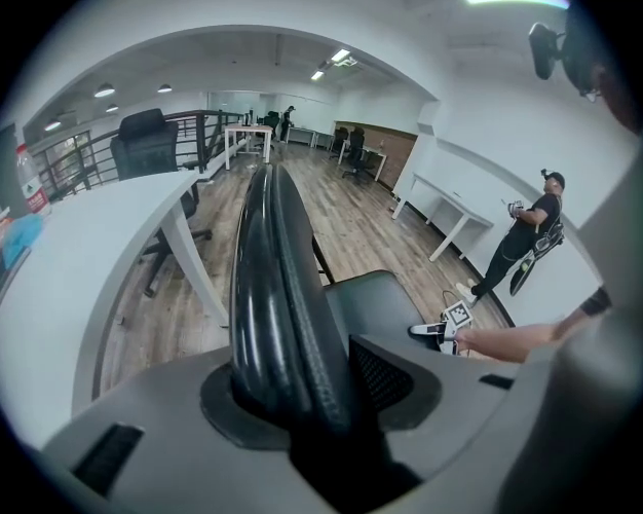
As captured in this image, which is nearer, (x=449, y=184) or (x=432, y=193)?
(x=449, y=184)

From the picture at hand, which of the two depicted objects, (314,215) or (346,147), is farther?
(346,147)

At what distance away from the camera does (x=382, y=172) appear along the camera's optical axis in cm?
365.8

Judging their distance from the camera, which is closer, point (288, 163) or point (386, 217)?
point (386, 217)

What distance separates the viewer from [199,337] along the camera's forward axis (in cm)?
67.3

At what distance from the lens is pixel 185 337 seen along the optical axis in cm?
64.0

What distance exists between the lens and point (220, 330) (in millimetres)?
740

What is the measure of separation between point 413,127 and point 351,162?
5.321 feet

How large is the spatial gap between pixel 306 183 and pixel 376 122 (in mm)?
3265

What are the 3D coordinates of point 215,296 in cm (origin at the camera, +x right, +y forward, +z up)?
(-46.0, 58.5, -17.0)

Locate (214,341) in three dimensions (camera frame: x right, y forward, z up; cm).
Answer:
(-58.8, 68.7, -46.3)

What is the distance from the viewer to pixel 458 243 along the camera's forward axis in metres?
2.065

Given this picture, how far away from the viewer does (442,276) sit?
1.554 m

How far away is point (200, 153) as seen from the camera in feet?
5.480

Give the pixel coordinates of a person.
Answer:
(524, 234)

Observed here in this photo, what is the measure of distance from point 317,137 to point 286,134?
4.362 feet

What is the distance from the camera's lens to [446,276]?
158.0 cm

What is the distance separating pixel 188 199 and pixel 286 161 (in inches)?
128.96
